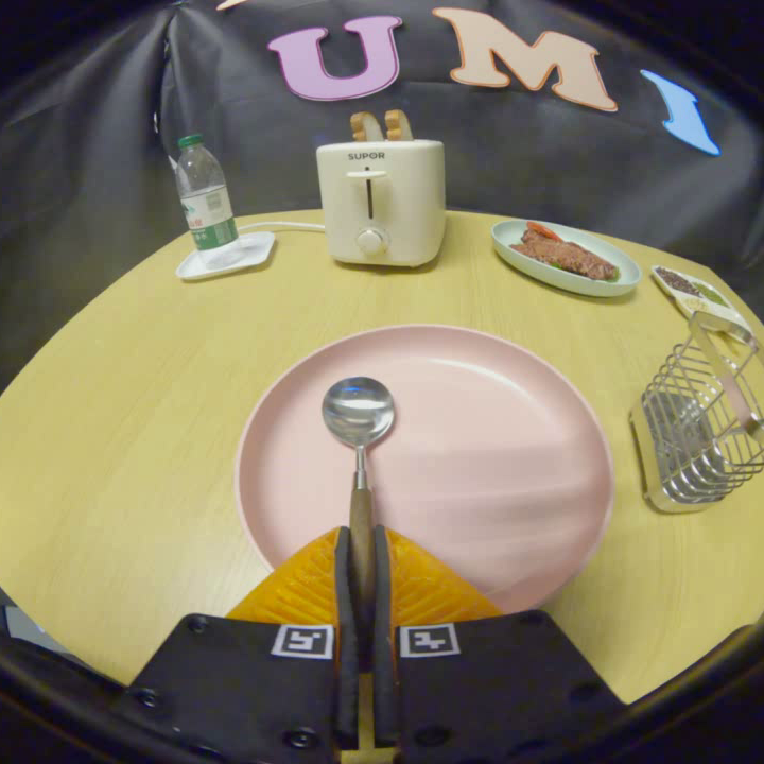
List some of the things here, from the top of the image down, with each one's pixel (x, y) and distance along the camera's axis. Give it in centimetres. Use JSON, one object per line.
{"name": "white toaster", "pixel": [383, 202], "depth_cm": 29.9}
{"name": "plastic water bottle", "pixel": [206, 207], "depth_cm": 34.7}
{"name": "light green plate", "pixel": [505, 233], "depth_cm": 42.1}
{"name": "small white tray", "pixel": [256, 247], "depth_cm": 47.0}
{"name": "cooked meat", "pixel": [570, 257], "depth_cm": 31.7}
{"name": "pink plate", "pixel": [490, 461], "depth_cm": 19.1}

